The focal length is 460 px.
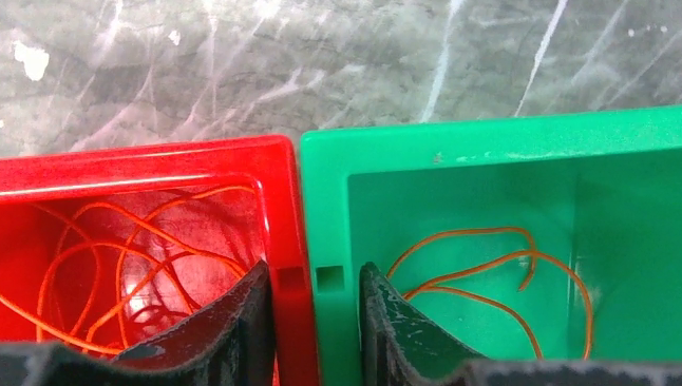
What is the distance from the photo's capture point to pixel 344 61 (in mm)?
177

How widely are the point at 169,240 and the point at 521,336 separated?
15.4 centimetres

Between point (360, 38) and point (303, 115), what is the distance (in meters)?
0.04

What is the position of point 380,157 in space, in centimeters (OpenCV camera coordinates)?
(0.9, -0.8, 10.5)

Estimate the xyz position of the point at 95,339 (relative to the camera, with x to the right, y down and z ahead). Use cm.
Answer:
(-10.0, 5.9, 18.2)

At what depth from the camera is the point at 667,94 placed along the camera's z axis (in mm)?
186

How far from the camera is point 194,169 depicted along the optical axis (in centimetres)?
10.2

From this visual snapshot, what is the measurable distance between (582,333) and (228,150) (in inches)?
6.71

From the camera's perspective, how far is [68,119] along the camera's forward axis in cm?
17.5

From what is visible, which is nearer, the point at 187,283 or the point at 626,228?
the point at 626,228

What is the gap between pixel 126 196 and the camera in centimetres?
17.4

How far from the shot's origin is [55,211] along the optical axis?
17.2 cm

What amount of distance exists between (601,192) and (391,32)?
10.0 centimetres

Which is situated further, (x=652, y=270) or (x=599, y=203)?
(x=599, y=203)

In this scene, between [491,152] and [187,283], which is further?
[187,283]

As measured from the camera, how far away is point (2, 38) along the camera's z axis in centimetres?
16.9

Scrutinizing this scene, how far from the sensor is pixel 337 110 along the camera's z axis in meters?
0.18

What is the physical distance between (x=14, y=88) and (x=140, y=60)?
4.9cm

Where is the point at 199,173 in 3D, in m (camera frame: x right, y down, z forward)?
(-0.032, -0.004, 0.102)

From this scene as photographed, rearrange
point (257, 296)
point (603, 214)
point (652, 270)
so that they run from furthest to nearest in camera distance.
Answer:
point (603, 214), point (652, 270), point (257, 296)

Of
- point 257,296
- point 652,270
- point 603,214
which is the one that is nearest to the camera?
point 257,296

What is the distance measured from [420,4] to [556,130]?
3.53 inches

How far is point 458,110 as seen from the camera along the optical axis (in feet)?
0.60
